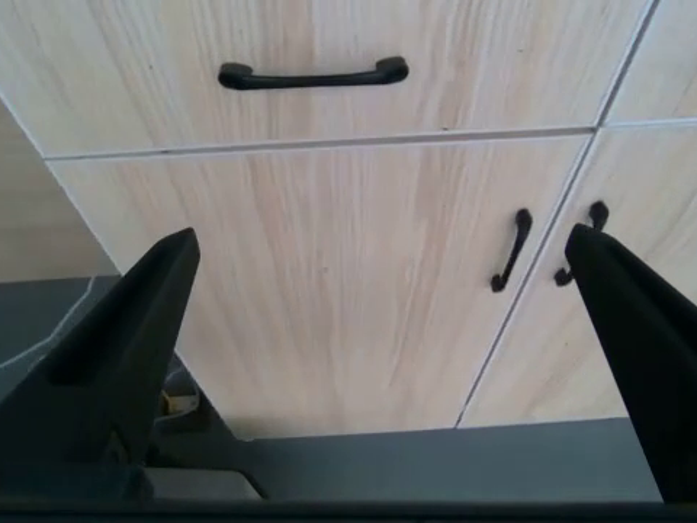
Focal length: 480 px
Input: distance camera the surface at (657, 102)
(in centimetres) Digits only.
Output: 38.5
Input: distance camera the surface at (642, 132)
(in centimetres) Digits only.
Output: 40.5
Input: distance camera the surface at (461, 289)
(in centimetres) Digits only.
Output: 57.7
